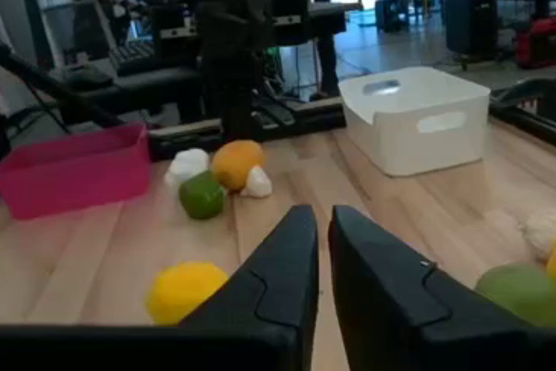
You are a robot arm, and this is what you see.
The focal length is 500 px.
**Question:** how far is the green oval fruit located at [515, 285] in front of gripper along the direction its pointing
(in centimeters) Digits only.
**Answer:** 16.4

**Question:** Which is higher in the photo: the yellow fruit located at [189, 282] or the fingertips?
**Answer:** the fingertips

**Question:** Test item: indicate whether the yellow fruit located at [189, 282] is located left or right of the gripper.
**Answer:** left

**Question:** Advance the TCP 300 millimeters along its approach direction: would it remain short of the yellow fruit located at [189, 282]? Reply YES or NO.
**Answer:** NO

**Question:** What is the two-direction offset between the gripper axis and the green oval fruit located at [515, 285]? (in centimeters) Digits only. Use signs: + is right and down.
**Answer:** [13.8, 13.8]

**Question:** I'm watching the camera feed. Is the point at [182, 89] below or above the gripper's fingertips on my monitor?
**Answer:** above

